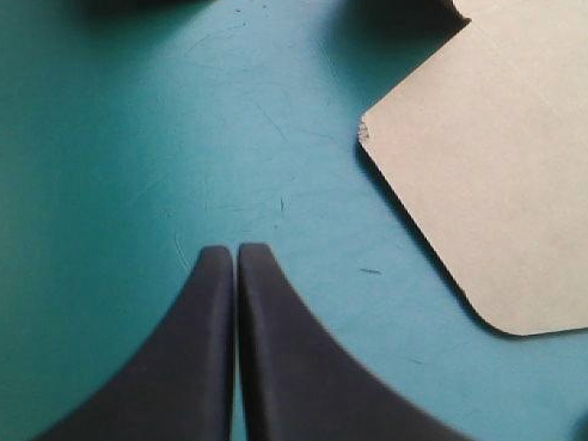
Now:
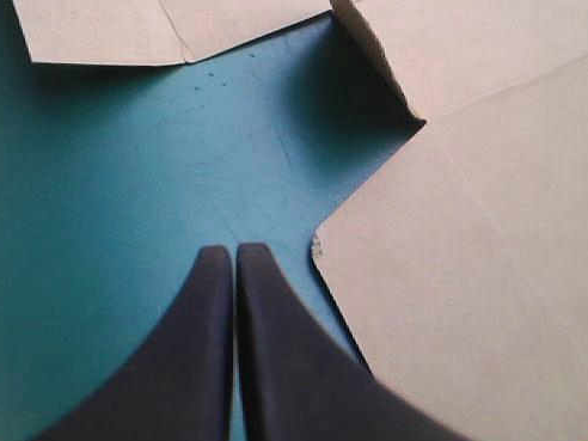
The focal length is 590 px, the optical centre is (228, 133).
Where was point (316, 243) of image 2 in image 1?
[362, 128]
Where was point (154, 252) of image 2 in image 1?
[199, 144]
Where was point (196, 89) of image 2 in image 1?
[237, 11]
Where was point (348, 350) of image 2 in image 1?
[401, 224]
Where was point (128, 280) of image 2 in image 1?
[174, 168]
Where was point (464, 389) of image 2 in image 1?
[531, 256]
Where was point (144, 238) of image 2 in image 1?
[189, 133]
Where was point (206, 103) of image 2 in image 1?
[247, 20]
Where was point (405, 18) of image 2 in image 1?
out of view
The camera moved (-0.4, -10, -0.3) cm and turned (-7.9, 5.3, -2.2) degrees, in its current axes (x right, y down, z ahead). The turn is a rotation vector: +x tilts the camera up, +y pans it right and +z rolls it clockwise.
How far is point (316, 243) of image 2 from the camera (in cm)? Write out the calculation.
In image 1: (362, 128)
Lens distortion: small
Without the rotation = (362, 128) rotated by (7.9, -5.3, 2.2) degrees = (308, 51)
Parallax in y = 51 - 243 = -192 px
Pixels from centre = 51 - 133 = -82 px
Depth = (focal length × move down - pixels from centre × move ahead) / parallax = (590 × (-10) - (-82) × (-0.3)) / (-192) = (-5900 - 24.6) / (-192) = -5924.6 / (-192) = 30.9 cm
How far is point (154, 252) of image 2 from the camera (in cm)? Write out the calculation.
In image 1: (199, 144)
Lens distortion: small
Without the rotation = (199, 144) rotated by (7.9, -5.3, 2.2) degrees = (145, 60)
Parallax in y = 60 - 252 = -192 px
Pixels from centre = 60 - 133 = -73 px
Depth = (focal length × move down - pixels from centre × move ahead) / parallax = (590 × (-10) - (-73) × (-0.3)) / (-192) = (-5900 - 21.9) / (-192) = -5921.9 / (-192) = 30.8 cm
